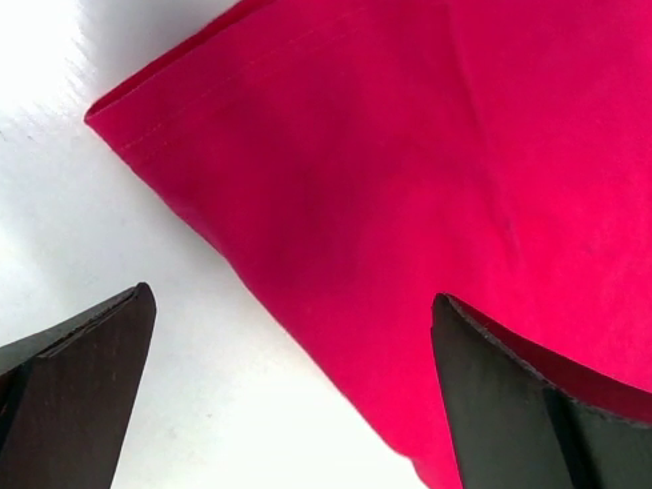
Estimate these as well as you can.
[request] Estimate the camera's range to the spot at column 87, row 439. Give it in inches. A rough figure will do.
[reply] ~4 in
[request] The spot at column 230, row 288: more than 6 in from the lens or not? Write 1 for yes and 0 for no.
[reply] 1
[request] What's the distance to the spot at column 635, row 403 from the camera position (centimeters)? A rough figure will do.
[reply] ~7 cm
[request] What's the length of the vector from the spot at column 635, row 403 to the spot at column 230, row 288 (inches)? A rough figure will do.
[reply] ~7 in
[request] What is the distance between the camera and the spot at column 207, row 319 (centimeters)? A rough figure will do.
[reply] ~24 cm
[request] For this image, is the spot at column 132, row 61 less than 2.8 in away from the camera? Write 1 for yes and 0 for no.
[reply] 0
